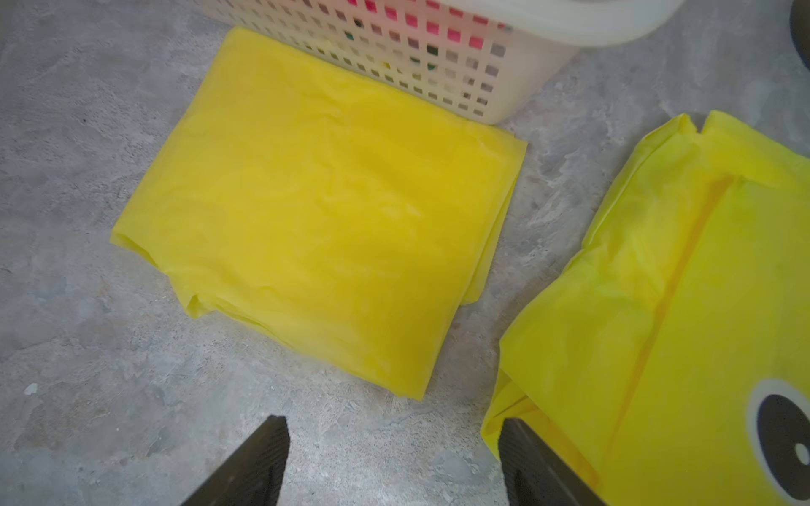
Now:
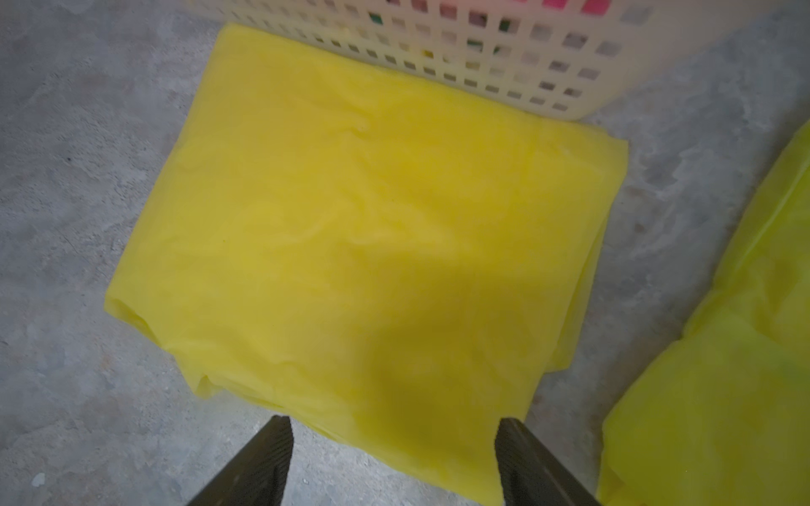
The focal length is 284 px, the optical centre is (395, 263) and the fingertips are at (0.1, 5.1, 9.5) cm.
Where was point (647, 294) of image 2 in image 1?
[538, 252]
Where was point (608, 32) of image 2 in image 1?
[487, 60]
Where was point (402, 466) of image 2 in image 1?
[351, 368]
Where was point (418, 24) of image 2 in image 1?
[377, 42]
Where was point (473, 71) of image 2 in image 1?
[417, 81]
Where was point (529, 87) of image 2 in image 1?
[455, 95]
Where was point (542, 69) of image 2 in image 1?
[459, 82]
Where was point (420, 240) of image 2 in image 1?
[375, 199]
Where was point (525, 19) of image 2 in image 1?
[440, 46]
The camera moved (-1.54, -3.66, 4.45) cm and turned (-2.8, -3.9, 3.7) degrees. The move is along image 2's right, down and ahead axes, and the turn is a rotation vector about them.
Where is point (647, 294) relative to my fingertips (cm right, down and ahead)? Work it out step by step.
In image 1: (538, 252)
Lens distortion: small
Without the rotation = (538, 252) rotated by (2.8, 3.9, -3.7) degrees = (562, 227)
Disparity in x = 562 − 647 = -85 px
Pixels from centre = 562 − 395 = 167 px
Depth = (focal length × move right − pixels from centre × move ahead) ÷ disparity = (284 × (-1.54) − 167 × 4.45) ÷ (-85) = (-437.36 − 743.15) ÷ (-85) = -1180.51 ÷ (-85) = 13.9 cm
Right of the camera = (x − centre x) × depth ÷ focal length = (647 − 395) × 13.9 ÷ 284 = 12.3 cm
Down from the camera = (y − centre y) × depth ÷ focal length = (294 − 263) × 13.9 ÷ 284 = 1.5 cm
Offset = (right, down, depth) − fingertips = (12.3, 1.5, 13.9) − (0.1, 5.1, 9.5) = (12.2, -3.6, 4.4) cm
If I closed now, would that point be between the fingertips? no
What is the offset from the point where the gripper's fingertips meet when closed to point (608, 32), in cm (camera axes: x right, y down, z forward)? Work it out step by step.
In image 1: (487, 60)
Lens distortion: small
Without the rotation = (487, 60) rotated by (2.8, 3.9, -3.7) degrees = (498, 26)
Disparity in x = 498 − 608 = -110 px
Pixels from centre = 498 − 395 = 103 px
Depth = (focal length × move right − pixels from centre × move ahead) ÷ disparity = (284 × (-1.54) − 103 × 4.45) ÷ (-110) = (-437.36 − 458.35) ÷ (-110) = -895.71 ÷ (-110) = 8.1 cm
Right of the camera ≈ 6.1 cm
Down from the camera ≈ -6.2 cm
Offset = (right, down, depth) − fingertips = (6.1, -6.2, 8.1) − (0.1, 5.1, 9.5) = (6.0, -11.3, -1.4) cm
If I closed now, would that point be between the fingertips? no
